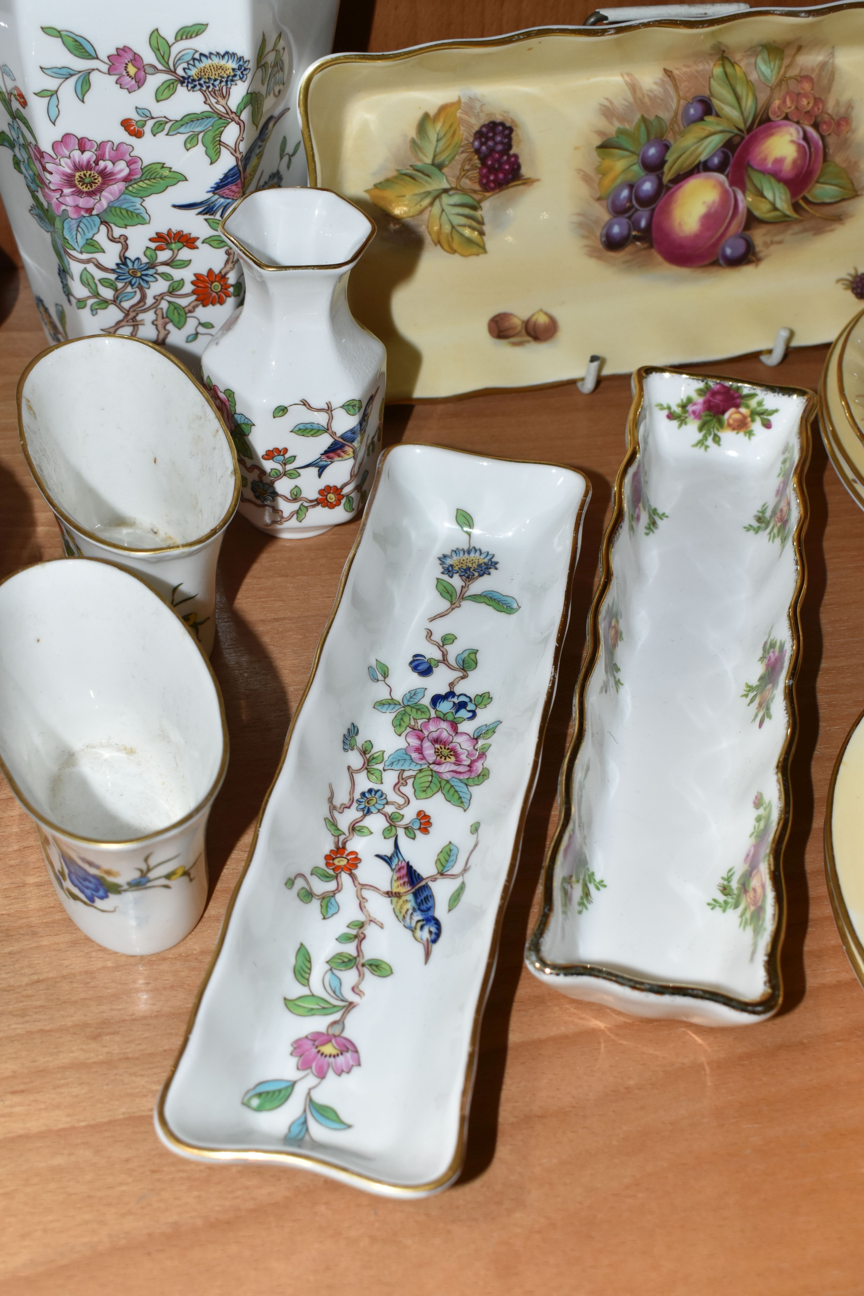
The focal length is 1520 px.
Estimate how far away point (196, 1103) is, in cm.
32.1
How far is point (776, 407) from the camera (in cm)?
46.3
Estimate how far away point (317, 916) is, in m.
0.37
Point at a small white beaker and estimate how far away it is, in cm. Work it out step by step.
Position in the image: (132, 464)
Opposite edges: (62, 342), (213, 643)
Span in the image = √((213 - 62)² + (643 - 342)²) = 337 px
True span ≈ 9.0 cm
Distance from the camera = focal length × true span / span in the image = 1520 × 9.0 / 337 = 40.6 cm
